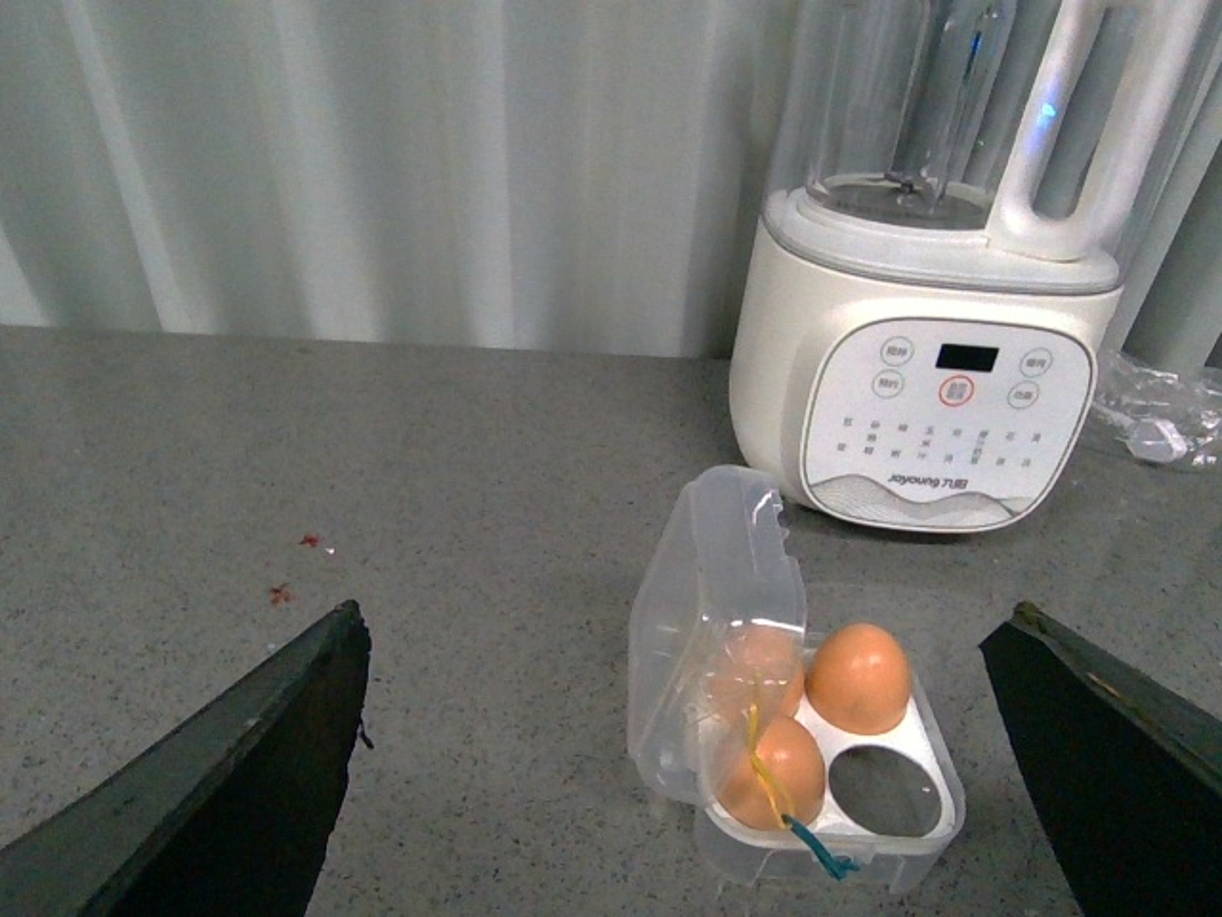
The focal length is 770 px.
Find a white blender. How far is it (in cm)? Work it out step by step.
Location: (969, 144)
Edge pixels: (764, 208), (1122, 279)
Size in the image = sqrt((1122 - 764)^2 + (279 - 208)^2) = 365 px
True size ≈ 19.9 cm
Distance from the camera = focal length * true size / size in the image = 770 * 19.9 / 365 = 42.0 cm
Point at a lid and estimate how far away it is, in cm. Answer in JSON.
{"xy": [718, 610], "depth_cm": 23.2}
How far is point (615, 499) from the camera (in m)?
0.506
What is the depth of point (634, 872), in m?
0.290
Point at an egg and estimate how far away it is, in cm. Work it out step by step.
Location: (860, 679)
Edge pixels: (858, 623), (858, 732)
Size in the image = 732 - 623 = 109 px
True size ≈ 4.5 cm
Distance from the camera = focal length * true size / size in the image = 770 * 4.5 / 109 = 31.8 cm
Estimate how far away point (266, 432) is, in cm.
55.3
